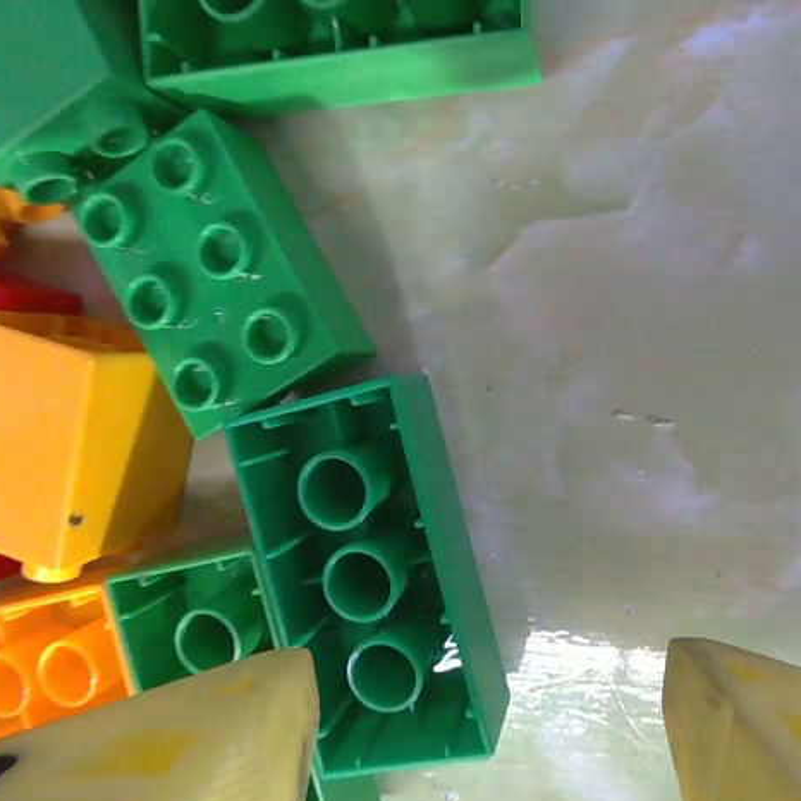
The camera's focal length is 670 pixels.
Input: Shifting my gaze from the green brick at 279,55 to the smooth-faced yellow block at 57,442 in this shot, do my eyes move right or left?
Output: left
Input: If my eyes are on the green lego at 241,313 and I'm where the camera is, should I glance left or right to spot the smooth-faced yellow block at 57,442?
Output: left
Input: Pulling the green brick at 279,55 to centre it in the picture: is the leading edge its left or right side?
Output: right
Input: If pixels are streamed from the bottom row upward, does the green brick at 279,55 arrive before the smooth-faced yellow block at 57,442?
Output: no
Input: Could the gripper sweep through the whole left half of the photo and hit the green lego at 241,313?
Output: yes
